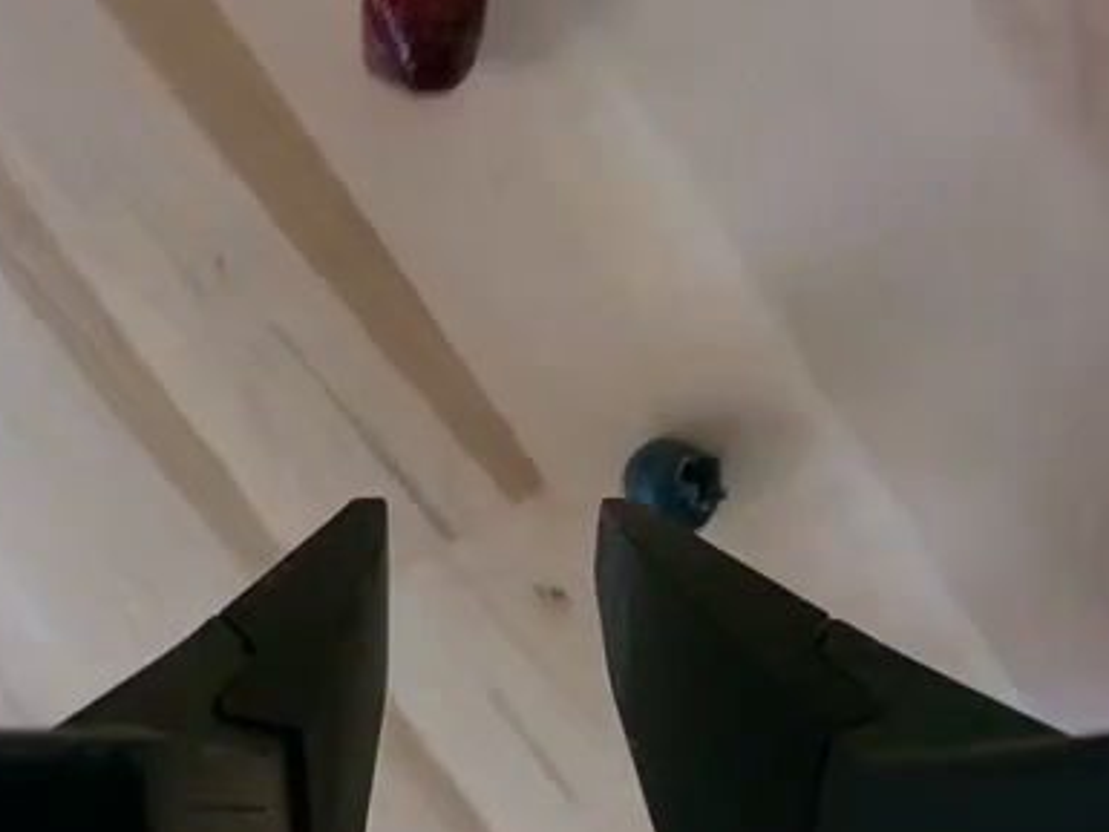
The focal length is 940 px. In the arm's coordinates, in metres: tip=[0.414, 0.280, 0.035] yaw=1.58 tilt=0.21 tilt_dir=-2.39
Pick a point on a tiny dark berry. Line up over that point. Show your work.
Tiny dark berry: at (669, 476)
Where the gripper would land: (526, 453)
Error right in the picture ≈ 0.022 m
Error up in the picture ≈ -0.001 m
Picture right, in the arm's axes = (cos(yaw), sin(yaw)) = (cos(1.58), sin(1.58)) = (-0.009, 1.000)
Picture up, in the arm's axes = (-sin(yaw), cos(yaw)) = (-1.000, -0.009)
Move = error right × picture right + error up × picture up = 0.022 × (-0.009, 1.000) + (-0.001) × (-1.000, -0.009) = (0.001, 0.022) m
Goal = tip + move = (0.414, 0.280) + (0.001, 0.022) = (0.415, 0.302) m
Distance to move = √(0.001² + 0.022²) = 0.022 m
Already lined up (within 0.02 m)? 0.022 ≥ 0.02, so no
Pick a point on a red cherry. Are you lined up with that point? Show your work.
Red cherry: at (424, 4)
Where the gripper would land: (526, 453)
Error right in the picture ≈ -0.013 m
Error up in the picture ≈ 0.066 m
Picture right, in the arm's axes = (cos(yaw), sin(yaw)) = (cos(1.58), sin(1.58)) = (-0.009, 1.000)
Picture up, in the arm's axes = (-sin(yaw), cos(yaw)) = (-1.000, -0.009)
Move = error right × picture right + error up × picture up = -0.013 × (-0.009, 1.000) + 0.066 × (-1.000, -0.009) = (-0.066, -0.014) m
Goal = tip + move = (0.414, 0.280) + (-0.066, -0.014) = (0.348, 0.266) m
Distance to move = √((-0.066)² + (-0.014)²) = 0.067 m
Lined up (within 0.02 m)? 0.067 ≥ 0.02, so no
